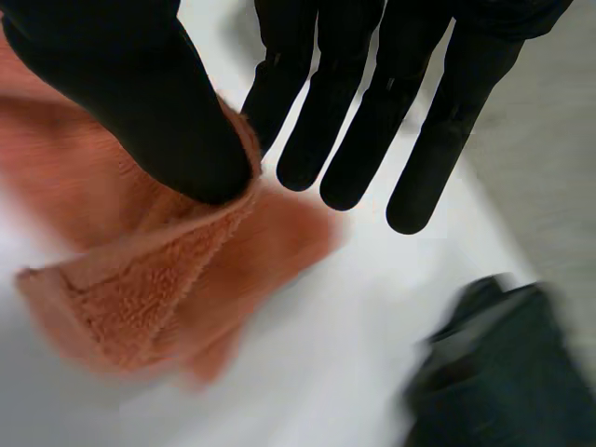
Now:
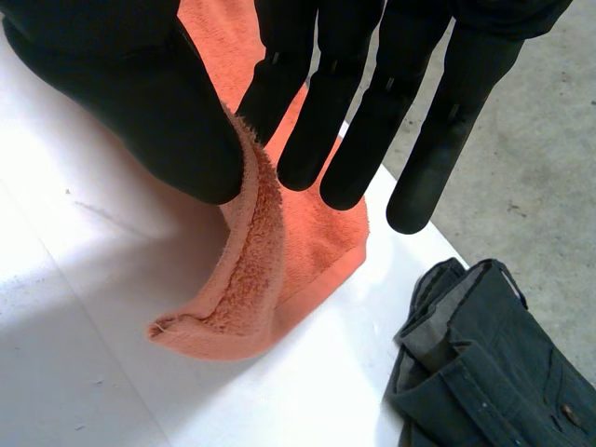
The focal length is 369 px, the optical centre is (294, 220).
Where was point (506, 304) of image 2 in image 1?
[538, 336]
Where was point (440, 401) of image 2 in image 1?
[440, 415]
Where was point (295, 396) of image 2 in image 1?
[317, 382]
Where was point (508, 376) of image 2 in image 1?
[521, 404]
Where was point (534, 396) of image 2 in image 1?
[544, 427]
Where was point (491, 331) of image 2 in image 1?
[515, 359]
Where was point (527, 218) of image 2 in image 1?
out of view
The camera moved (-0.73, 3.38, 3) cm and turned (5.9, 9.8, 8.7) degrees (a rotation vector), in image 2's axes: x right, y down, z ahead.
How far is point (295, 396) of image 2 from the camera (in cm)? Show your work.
Match in image 1: (317, 382)
Lens distortion: small
Corrected for the turn = (317, 382) rotated by (-5.9, -9.8, -8.7) degrees = (282, 428)
Shift in y = 428 - 396 = 32 px
Pixels from centre = 428 - 220 = 208 px
Depth = (focal length * move down - pixels from centre * move ahead) / shift = (369 * 3.38 - 208 * 3) / 32 = (1247.22 - 624) / 32 = 623.22 / 32 = 19.5 cm
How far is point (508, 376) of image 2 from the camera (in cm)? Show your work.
Match in image 1: (521, 404)
Lens distortion: small
Corrected for the turn = (521, 404) rotated by (-5.9, -9.8, -8.7) degrees = (477, 403)
Shift in x = 477 - 508 = -31 px
Pixels from centre = 477 - 294 = 183 px
Depth = (focal length * move right - pixels from centre * move ahead) / shift = (369 * (-0.73) - 183 * 3) / (-31) = (-269.37 - 549) / (-31) = -818.37 / (-31) = 26.4 cm
